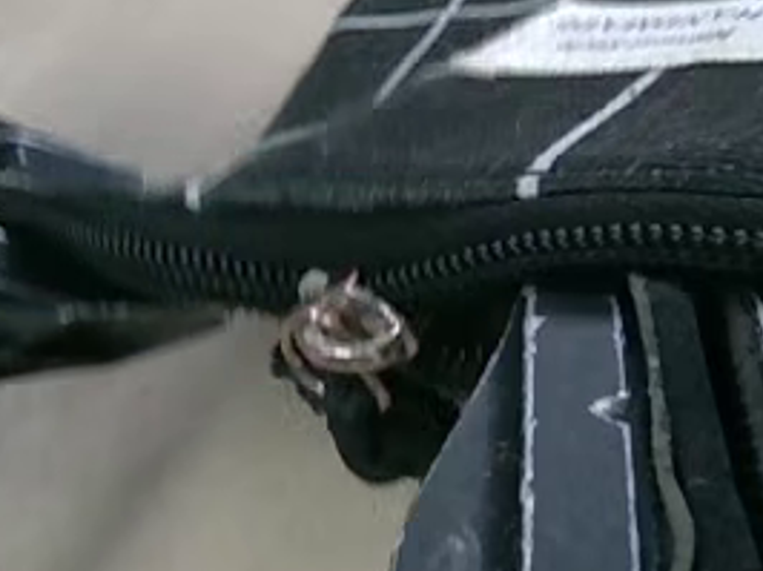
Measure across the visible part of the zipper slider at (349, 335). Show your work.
Real size ≈ 1.0 cm
Edge pixels: (316, 402), (371, 292)
Size in the image = √((371 − 316)² + (402 − 292)²) = 123 px
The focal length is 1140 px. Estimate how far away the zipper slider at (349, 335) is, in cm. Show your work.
Distance from the camera = focal length × real size ÷ size in the image = 1140 × 1.0 ÷ 123 = 9.3 cm
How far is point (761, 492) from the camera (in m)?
0.062
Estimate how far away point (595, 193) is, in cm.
8.0
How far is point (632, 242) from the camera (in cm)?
7.7
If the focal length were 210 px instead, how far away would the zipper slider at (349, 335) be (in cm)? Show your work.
Distance from the camera = focal length × real size ÷ size in the image = 210 × 1.0 ÷ 123 = 1.7 cm
